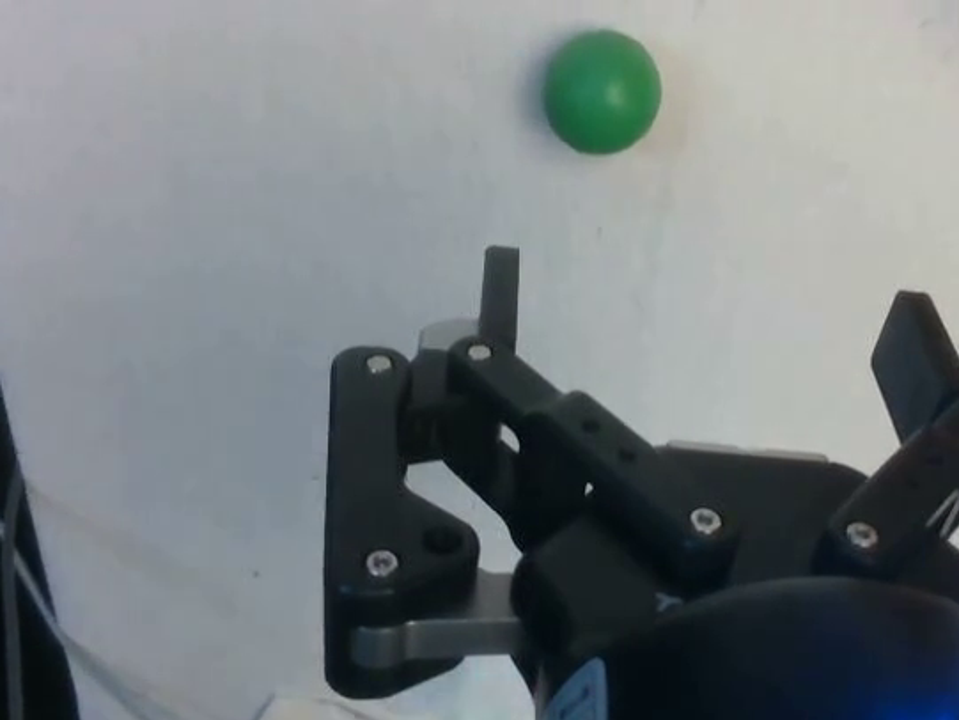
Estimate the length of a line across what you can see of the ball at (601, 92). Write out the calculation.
Real size ≈ 4.3 cm
Edge pixels: (541, 92), (662, 92)
Size in pixels = 662 - 541 = 121 px
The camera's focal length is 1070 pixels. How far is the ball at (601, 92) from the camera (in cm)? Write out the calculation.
Depth = focal length * real size / size in pixels = 1070 * 4.3 / 121 = 38.0 cm
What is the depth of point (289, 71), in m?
0.424
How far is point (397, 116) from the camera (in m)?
0.432
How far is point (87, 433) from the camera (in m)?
0.549
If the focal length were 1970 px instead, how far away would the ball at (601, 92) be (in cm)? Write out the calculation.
Depth = focal length * real size / size in pixels = 1970 * 4.3 / 121 = 70.0 cm
